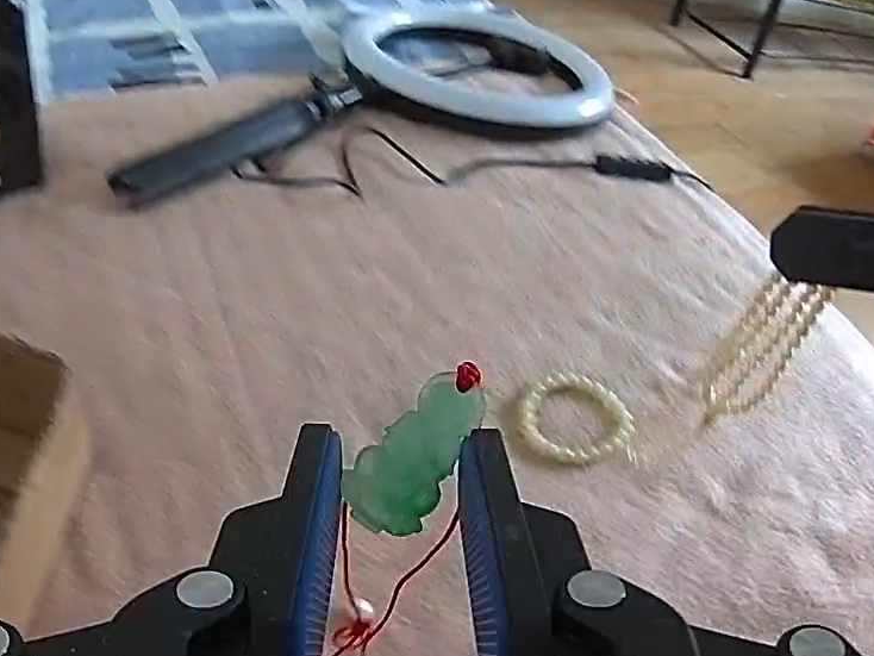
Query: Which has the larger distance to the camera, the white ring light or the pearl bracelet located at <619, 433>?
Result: the white ring light
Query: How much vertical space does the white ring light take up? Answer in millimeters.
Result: roughly 36 mm
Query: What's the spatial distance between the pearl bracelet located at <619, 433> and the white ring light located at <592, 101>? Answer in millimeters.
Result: roughly 343 mm
